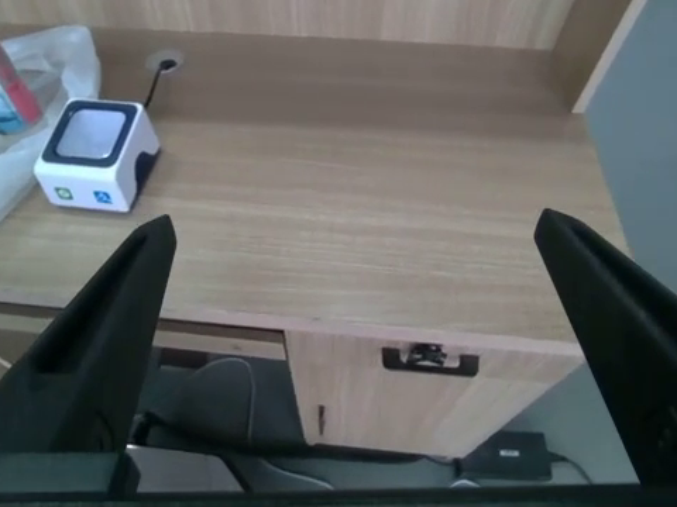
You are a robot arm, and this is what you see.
Any idea how far the spot at (x=495, y=140) is from the spot at (x=581, y=147)?
[A] 44 centimeters
[B] 22 centimeters
[C] 11 centimeters
-> [C]
Any idea how far the spot at (x=648, y=173) is from the spot at (x=55, y=85)?
[A] 103 centimeters
[B] 61 centimeters
[C] 174 centimeters
-> [C]
Any idea how far the spot at (x=499, y=23) is from the spot at (x=373, y=147)?
[A] 28 centimeters
[B] 92 centimeters
[C] 50 centimeters
-> [A]
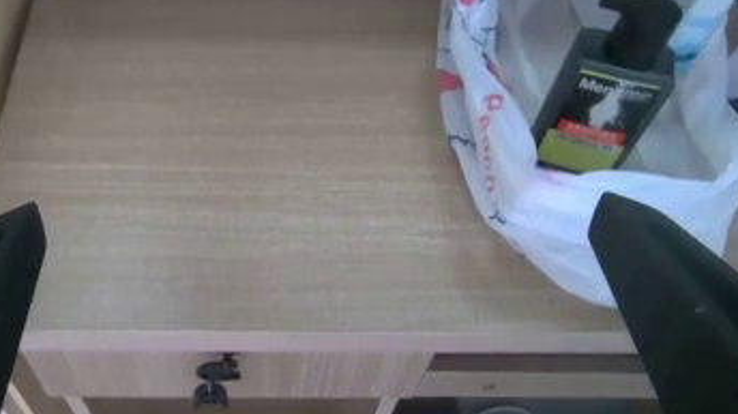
Any idea how far the spot at (x=490, y=76) is from the spot at (x=54, y=288)?
[A] 15 centimeters
[B] 31 centimeters
-> [B]
Any idea how far the spot at (x=473, y=239) is from the spot at (x=116, y=370)?
[A] 25 centimeters
[B] 12 centimeters
-> [A]
Any idea how far the spot at (x=316, y=258) is from the spot at (x=151, y=3)?
[A] 28 centimeters
[B] 14 centimeters
-> [A]
